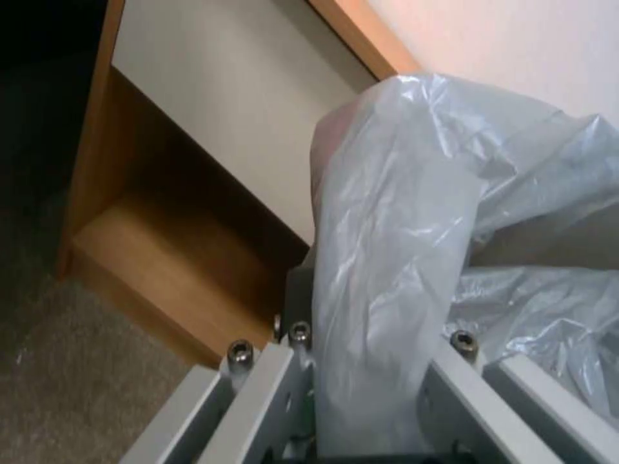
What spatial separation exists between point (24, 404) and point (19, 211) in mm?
219

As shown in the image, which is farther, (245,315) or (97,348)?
(245,315)

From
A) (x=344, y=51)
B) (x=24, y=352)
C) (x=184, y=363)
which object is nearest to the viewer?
(x=344, y=51)

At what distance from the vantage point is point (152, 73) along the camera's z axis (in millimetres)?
308

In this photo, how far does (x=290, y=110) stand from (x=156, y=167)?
0.383 metres

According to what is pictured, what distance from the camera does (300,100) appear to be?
0.297 meters

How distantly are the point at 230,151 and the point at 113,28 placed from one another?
137mm

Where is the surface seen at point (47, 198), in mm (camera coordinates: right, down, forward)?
(-407, -45, 484)

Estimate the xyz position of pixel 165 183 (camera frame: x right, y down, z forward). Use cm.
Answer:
(-26.2, -7.3, 57.3)

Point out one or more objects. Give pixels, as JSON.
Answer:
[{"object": "garbage bag", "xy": [387, 270]}]

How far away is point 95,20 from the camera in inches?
17.31

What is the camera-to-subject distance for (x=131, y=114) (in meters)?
0.403

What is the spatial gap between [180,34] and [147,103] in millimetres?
170

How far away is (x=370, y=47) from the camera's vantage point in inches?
10.10

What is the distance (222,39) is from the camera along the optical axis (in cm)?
28.5

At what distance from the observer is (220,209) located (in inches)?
24.86

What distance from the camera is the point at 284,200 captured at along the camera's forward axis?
34.2cm

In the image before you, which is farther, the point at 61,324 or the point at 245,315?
the point at 245,315
